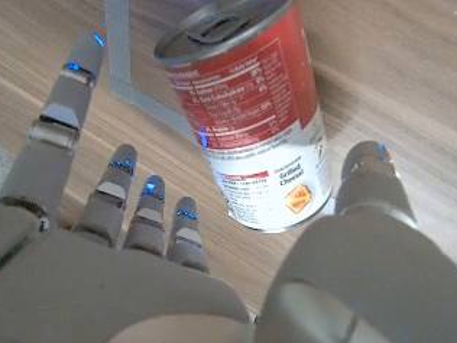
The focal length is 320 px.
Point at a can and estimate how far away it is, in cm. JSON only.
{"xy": [235, 58], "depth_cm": 12.4}
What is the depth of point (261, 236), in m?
0.306
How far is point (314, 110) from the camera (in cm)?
15.2
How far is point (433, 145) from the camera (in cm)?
17.4
